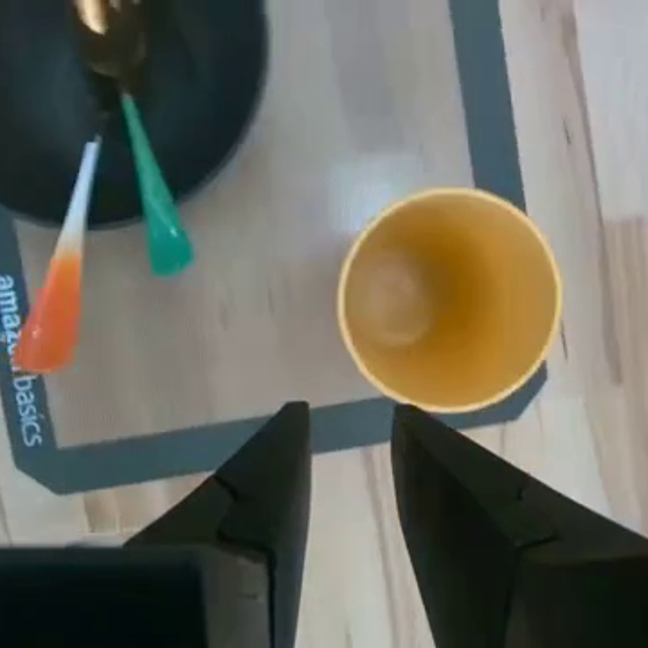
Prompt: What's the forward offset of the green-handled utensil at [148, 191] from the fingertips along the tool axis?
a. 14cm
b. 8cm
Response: a

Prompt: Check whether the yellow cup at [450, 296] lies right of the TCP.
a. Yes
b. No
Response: a

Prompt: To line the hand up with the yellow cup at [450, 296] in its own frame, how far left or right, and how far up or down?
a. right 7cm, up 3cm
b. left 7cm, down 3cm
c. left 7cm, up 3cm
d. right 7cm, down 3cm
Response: d

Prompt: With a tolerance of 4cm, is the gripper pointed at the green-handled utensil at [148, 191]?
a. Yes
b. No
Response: b

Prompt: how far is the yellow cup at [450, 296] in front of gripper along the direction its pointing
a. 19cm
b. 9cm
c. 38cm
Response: a

